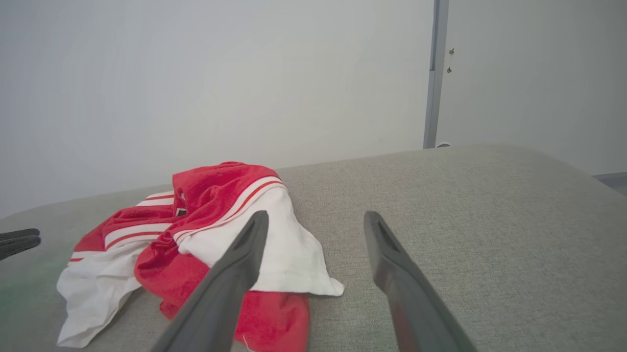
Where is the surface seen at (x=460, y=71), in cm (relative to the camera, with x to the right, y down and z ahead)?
(32.2, -22.6, 51.2)

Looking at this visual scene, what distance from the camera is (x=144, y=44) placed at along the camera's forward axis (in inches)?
17.20

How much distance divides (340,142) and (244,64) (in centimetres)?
25.2

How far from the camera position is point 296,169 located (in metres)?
0.387

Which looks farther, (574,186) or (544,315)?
(574,186)

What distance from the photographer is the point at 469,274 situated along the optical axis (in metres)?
0.188

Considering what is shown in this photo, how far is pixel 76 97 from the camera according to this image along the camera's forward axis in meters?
0.482

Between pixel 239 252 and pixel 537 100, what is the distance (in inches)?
29.58

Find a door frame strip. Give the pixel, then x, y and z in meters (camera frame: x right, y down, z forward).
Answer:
(436, 74), at (0.260, -0.212, 0.497)

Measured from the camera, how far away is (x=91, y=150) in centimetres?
54.4

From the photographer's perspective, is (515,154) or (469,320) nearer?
(469,320)

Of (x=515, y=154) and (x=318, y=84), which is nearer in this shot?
(x=515, y=154)

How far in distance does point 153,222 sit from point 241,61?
349mm

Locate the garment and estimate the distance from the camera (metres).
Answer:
(196, 234), 0.189 metres

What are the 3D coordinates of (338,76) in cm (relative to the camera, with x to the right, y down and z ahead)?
(5.3, -19.6, 47.6)

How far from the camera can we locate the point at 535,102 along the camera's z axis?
54.7cm

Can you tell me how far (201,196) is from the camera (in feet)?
0.773

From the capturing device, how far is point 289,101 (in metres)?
0.498

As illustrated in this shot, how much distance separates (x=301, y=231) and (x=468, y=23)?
549 mm
